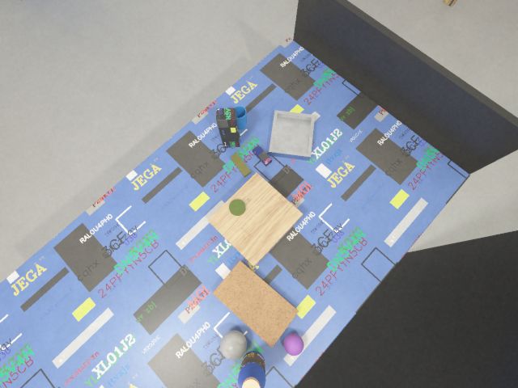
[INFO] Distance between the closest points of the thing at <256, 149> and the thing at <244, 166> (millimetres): 36
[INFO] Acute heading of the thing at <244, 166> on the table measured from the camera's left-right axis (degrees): 54
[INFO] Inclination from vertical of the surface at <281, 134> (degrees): 90
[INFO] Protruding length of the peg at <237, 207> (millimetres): 8
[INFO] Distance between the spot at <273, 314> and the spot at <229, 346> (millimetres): 114
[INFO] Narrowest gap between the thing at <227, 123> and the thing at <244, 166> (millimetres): 19
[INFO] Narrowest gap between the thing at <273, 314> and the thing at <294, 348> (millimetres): 10
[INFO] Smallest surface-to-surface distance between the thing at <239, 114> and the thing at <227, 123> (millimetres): 20
